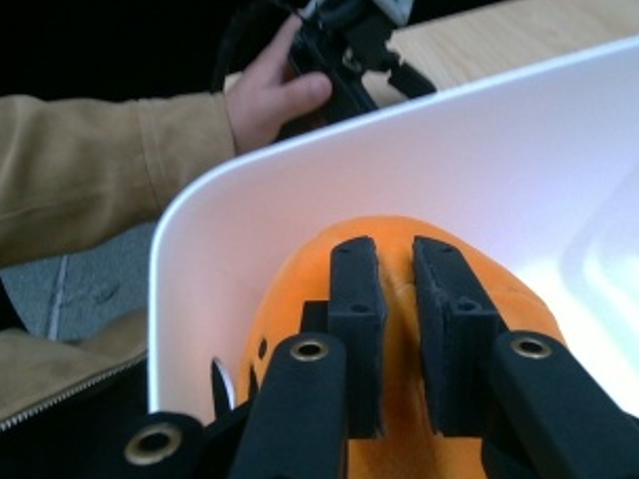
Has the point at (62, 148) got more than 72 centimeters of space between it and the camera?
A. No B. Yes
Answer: A. No
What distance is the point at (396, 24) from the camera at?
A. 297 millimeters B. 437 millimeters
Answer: A. 297 millimeters
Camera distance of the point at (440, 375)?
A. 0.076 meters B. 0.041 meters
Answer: A. 0.076 meters
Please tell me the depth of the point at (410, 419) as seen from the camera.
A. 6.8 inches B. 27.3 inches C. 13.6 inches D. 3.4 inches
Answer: D. 3.4 inches
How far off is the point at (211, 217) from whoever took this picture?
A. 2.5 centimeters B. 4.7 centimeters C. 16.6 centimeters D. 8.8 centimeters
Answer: C. 16.6 centimeters
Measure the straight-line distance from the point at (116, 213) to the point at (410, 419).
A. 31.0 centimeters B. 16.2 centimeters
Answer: A. 31.0 centimeters
